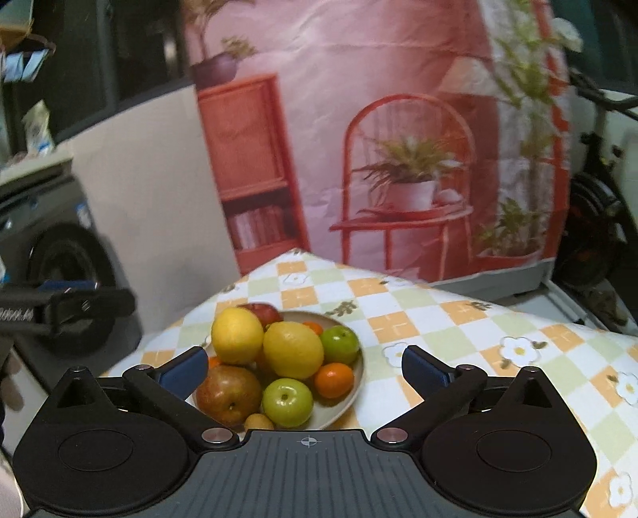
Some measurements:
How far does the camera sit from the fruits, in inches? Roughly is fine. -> 11
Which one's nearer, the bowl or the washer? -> bowl
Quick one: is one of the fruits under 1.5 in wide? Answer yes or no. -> no
